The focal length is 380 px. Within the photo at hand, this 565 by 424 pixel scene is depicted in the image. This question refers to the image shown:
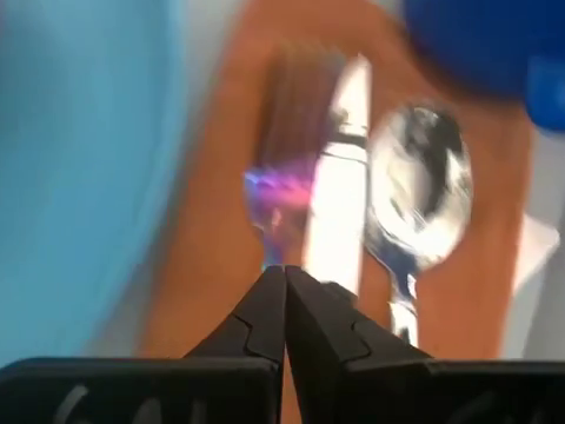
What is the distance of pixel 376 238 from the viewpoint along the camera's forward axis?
13.7cm

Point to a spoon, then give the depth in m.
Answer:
(420, 177), 0.140 m

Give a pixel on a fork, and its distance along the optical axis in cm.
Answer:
(283, 141), 13.6 cm

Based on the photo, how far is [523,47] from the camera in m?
0.128

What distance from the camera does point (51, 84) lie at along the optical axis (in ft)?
0.413

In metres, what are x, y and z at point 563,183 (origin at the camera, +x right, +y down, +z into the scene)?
(0.107, -0.011, 0.156)

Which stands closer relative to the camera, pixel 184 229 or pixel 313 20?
pixel 184 229

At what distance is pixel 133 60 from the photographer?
0.134 meters

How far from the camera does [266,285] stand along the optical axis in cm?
9.0

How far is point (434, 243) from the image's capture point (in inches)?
5.51

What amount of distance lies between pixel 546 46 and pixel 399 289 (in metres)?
0.089

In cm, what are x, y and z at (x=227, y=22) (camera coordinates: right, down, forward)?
(-2.1, -7.2, 14.5)

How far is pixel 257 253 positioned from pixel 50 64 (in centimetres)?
9.8

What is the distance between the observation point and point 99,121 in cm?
12.8

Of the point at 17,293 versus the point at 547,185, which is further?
the point at 547,185

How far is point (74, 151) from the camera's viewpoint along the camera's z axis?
0.125 metres

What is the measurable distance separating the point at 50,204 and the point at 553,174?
7.30 inches

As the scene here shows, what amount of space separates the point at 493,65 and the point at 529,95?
0.050 feet

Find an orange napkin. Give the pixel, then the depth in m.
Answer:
(221, 224), 0.131 m

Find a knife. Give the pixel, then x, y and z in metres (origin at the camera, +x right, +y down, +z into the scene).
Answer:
(339,177), at (0.019, -0.012, 0.135)
